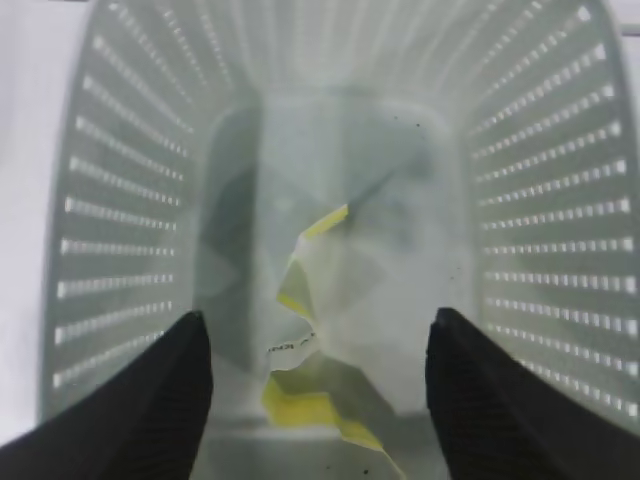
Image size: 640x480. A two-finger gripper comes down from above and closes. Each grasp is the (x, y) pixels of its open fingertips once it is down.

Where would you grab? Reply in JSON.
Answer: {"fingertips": [[310, 441], [333, 361]]}

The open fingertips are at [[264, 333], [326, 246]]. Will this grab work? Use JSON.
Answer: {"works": true}

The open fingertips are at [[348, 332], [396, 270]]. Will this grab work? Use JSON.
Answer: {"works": false, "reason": "misses"}

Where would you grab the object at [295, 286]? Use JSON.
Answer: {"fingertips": [[269, 319], [318, 257]]}

